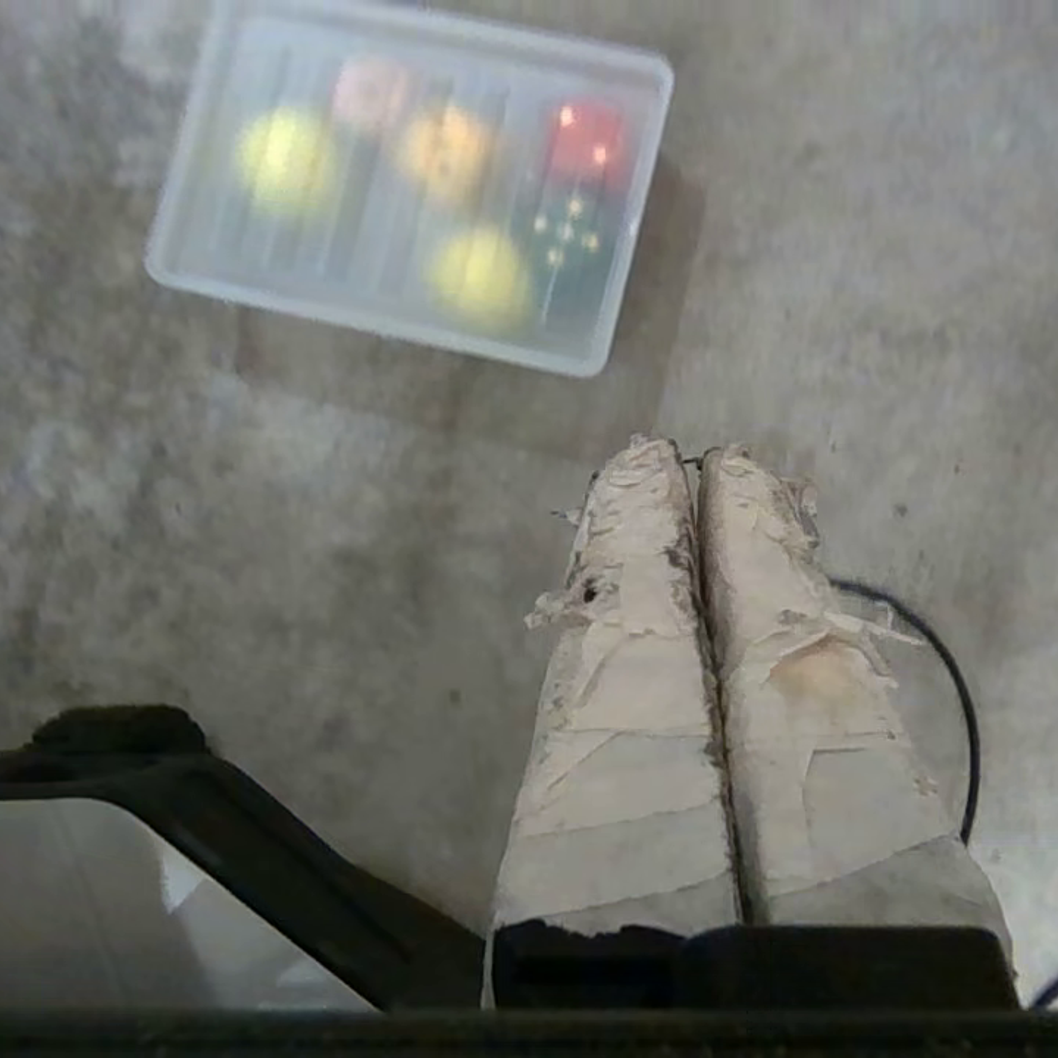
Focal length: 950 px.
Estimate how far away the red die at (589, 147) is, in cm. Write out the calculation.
True span ≈ 4.6 cm
Opposite edges: (586, 183), (595, 101)
Span in the image = √((595 - 586)² + (183 - 101)²) = 82 px
Distance = focal length × true span / span in the image = 950 × 4.6 / 82 = 53.3 cm
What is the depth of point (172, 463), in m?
0.604
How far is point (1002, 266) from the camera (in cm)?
56.4
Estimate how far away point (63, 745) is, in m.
0.498
